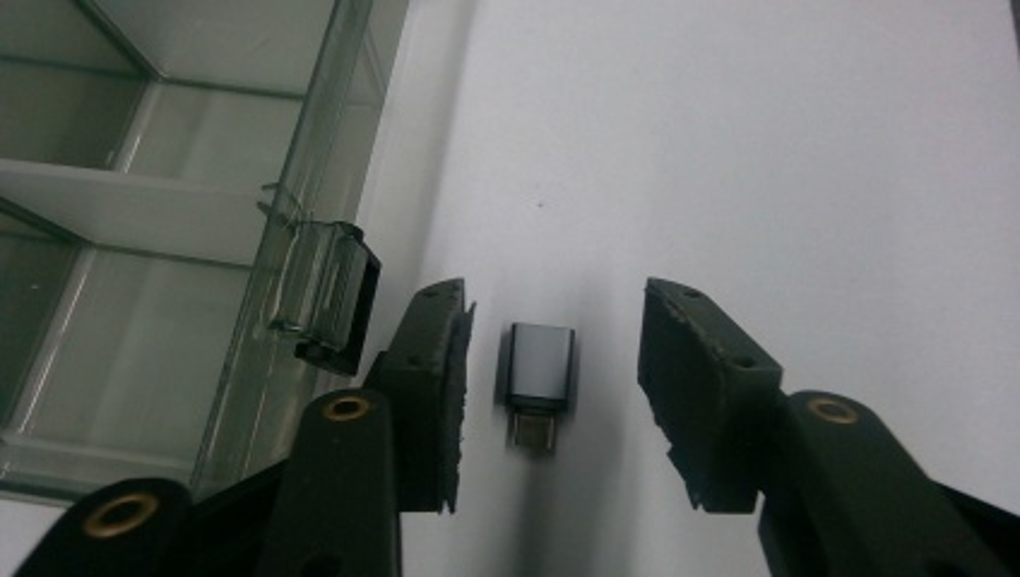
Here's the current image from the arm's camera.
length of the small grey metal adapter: 1.0 in
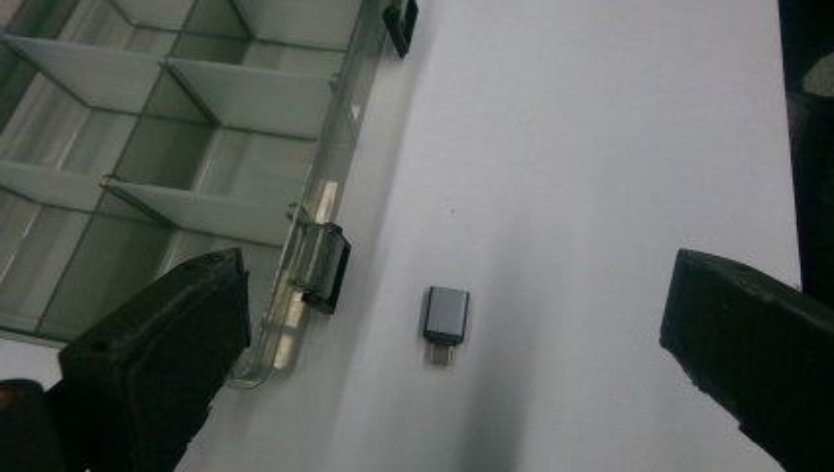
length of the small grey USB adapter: 1.0 in
